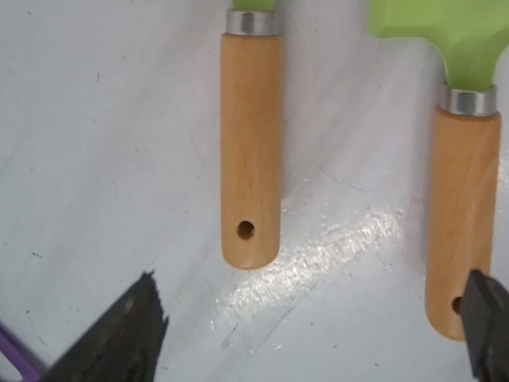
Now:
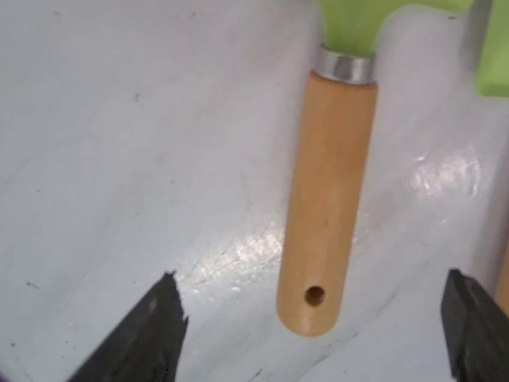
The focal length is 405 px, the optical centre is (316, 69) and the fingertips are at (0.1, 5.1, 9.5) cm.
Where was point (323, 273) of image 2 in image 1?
[250, 209]
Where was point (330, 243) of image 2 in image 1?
[251, 180]
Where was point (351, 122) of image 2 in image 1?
[254, 68]
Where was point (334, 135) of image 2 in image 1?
[241, 82]
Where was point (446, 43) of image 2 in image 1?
out of view
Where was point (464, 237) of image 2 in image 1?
[397, 179]
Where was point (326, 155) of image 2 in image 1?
[237, 101]
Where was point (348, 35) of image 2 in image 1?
out of view
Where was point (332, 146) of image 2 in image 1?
[240, 92]
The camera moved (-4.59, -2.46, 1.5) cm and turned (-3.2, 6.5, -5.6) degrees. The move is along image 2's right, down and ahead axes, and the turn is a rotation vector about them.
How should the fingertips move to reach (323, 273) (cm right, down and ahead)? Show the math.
Match in image 1: (250, 209)
Lens distortion: small
With the camera's turn undone = (250, 209) rotated by (3.2, -6.5, 5.6) degrees = (191, 178)
Shift in x = 191 - 323 = -132 px
Pixels from centre = 191 - 316 = -125 px
Depth = (focal length * move right - pixels from centre * move ahead) / shift = (405 * (-4.59) - (-125) * 1.5) / (-132) = (-1858.95 - (-187.5)) / (-132) = -1671.45 / (-132) = 12.7 cm
Right of the camera: about 0.2 cm
Down from the camera: about 6.0 cm
From the fingertips = (right, down, depth) - fingertips = (0.2, 6.0, 12.7) - (0.1, 5.1, 9.5) = (0.1, 0.9, 3.2) cm
Between the fingers? no
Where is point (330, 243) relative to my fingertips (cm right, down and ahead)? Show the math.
Match in image 1: (251, 180)
Lens distortion: small
With the camera's turn undone = (251, 180) rotated by (3.2, -6.5, 5.6) degrees = (194, 149)
Shift in x = 194 - 330 = -136 px
Pixels from centre = 194 - 316 = -122 px
Depth = (focal length * move right - pixels from centre * move ahead) / shift = (405 * (-4.59) - (-122) * 1.5) / (-136) = (-1858.95 - (-183)) / (-136) = -1675.95 / (-136) = 12.3 cm
Right of the camera: about 0.4 cm
Down from the camera: about 5.0 cm
From the fingertips = (right, down, depth) - fingertips = (0.4, 5.0, 12.3) - (0.1, 5.1, 9.5) = (0.3, -0.1, 2.8) cm
Between the fingers? no
